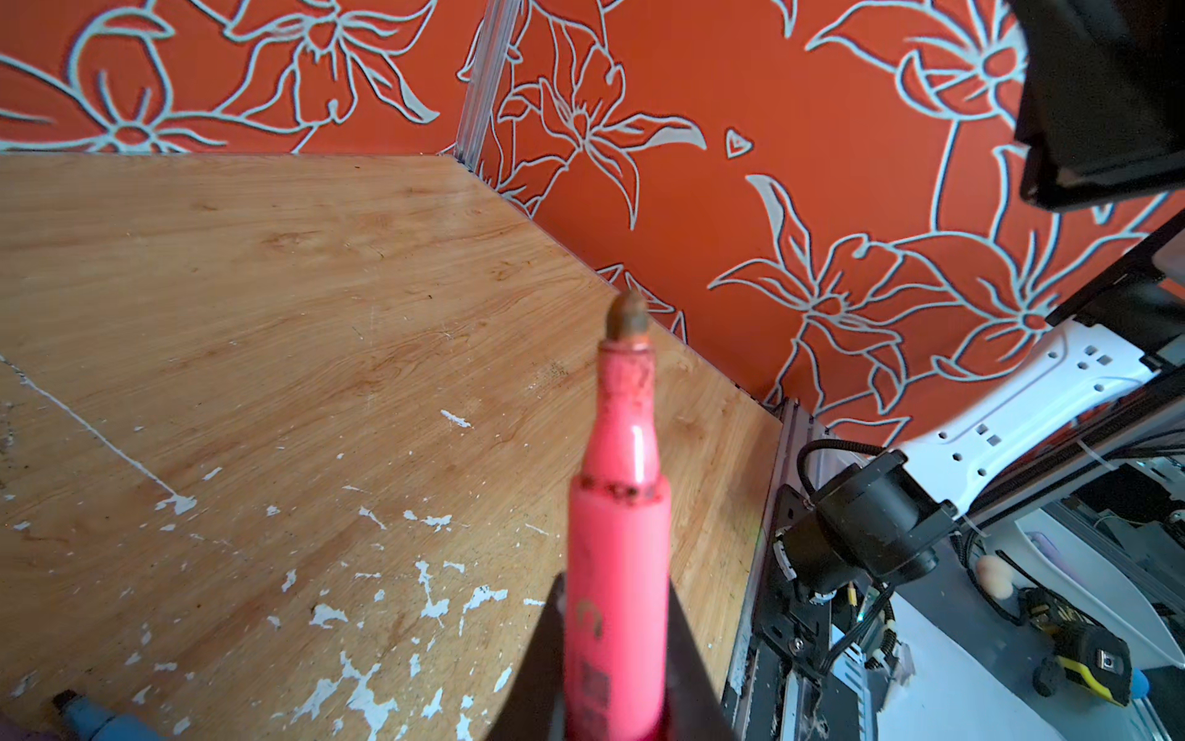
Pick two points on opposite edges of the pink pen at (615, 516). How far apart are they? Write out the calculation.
Actual span ≈ 1.4 cm
Edge pixels: (568, 515), (671, 518)
Apparent span = √((671 - 568)² + (518 - 515)²) = 103 px
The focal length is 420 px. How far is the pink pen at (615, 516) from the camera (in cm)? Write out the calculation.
Depth = focal length · actual span / apparent span = 420 · 1.4 / 103 = 5.7 cm
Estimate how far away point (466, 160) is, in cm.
79.6
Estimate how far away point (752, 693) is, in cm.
32.4
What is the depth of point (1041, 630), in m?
0.55
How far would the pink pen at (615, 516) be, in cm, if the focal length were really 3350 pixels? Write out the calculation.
Depth = focal length · actual span / apparent span = 3350 · 1.4 / 103 = 45.5 cm
